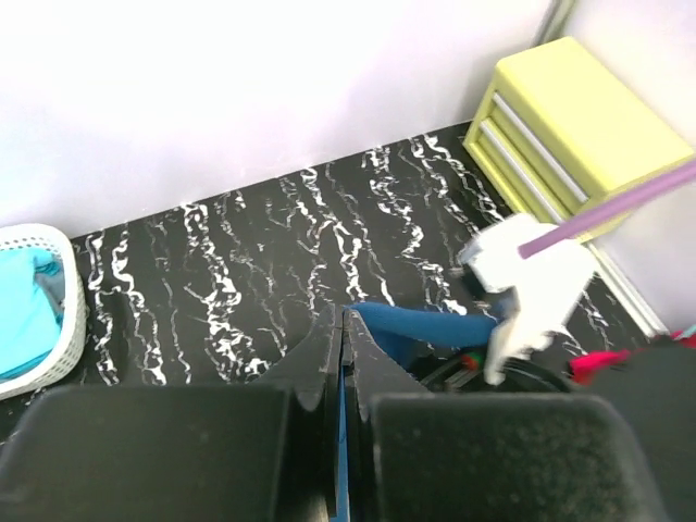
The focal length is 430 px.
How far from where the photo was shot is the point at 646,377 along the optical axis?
13.6 centimetres

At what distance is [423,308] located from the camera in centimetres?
66.3

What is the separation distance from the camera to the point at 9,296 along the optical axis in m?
0.560

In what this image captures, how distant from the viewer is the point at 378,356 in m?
0.098

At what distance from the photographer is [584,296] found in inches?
27.03

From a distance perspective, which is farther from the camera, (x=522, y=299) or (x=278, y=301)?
(x=278, y=301)

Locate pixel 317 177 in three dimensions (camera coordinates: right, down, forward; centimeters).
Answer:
(-6.0, -16.0, 77.8)

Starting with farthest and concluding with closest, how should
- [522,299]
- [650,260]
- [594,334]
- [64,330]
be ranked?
[650,260] > [594,334] > [64,330] > [522,299]

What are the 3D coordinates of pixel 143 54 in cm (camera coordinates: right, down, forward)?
(-24.3, -24.7, 49.3)

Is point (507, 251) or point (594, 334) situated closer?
point (507, 251)

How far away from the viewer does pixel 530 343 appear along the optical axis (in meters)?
0.208

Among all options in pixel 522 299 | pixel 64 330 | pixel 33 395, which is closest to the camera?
pixel 522 299

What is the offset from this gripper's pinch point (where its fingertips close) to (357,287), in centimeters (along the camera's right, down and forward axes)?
(1.4, 1.7, 52.7)

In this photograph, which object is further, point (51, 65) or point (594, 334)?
point (594, 334)

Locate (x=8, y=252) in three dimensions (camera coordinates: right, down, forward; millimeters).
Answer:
(-494, -18, 607)

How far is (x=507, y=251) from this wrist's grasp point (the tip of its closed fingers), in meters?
0.089

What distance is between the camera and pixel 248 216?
730 mm

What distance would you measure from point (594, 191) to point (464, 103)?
334 mm

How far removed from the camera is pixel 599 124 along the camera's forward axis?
0.601m

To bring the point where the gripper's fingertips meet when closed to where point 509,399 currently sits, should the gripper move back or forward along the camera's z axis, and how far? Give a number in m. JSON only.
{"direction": "back", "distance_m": 0.115}

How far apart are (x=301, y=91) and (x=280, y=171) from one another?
0.550 ft

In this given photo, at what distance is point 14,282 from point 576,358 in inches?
31.80

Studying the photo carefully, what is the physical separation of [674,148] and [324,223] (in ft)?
1.714

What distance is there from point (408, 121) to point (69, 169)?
0.558 metres

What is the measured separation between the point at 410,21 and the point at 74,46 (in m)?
0.431

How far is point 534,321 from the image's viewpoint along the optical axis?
199 mm

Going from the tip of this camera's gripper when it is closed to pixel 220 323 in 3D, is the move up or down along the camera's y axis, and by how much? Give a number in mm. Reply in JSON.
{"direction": "down", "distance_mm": 69}
